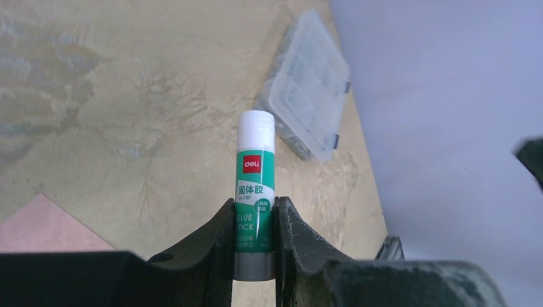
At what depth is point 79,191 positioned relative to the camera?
199 mm

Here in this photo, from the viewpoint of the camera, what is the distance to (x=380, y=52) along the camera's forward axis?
1.905 feet

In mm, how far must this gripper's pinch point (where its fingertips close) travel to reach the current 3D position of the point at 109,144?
147

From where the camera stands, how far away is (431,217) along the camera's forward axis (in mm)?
617

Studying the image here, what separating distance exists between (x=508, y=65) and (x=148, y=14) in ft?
1.845

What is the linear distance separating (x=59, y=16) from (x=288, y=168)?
0.287 meters

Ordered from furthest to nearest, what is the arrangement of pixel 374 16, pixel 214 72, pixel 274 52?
pixel 374 16, pixel 274 52, pixel 214 72

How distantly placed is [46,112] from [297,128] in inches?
9.87

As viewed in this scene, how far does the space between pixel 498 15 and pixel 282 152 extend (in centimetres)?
43.8

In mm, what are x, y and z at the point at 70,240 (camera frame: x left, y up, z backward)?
(143, -59, -190)

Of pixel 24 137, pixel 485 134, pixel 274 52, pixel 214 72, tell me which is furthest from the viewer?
pixel 485 134

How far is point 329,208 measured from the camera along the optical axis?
18.16 inches

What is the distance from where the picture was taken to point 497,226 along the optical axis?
0.545 m

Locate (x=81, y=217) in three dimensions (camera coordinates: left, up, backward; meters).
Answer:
(0.141, -0.044, -0.197)

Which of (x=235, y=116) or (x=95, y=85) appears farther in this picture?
(x=235, y=116)

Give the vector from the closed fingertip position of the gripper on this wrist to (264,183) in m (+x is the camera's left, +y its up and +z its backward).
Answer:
(-0.003, 0.011, 0.018)

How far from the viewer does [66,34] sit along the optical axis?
20.6 centimetres

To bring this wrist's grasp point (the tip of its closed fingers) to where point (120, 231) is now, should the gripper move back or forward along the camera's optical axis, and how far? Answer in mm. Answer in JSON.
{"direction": "forward", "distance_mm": 67}

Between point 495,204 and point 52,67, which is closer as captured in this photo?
point 52,67

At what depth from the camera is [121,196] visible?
0.220 metres

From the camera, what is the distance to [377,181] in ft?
2.184

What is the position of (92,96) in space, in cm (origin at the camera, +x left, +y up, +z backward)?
(14.4, 4.7, -21.3)

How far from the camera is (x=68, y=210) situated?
0.192 m

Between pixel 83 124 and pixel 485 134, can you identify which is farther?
pixel 485 134

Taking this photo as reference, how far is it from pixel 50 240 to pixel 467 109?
633mm

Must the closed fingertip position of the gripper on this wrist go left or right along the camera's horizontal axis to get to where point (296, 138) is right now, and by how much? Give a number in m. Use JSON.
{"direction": "right", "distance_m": 0.035}

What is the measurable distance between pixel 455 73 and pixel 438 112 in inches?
3.00
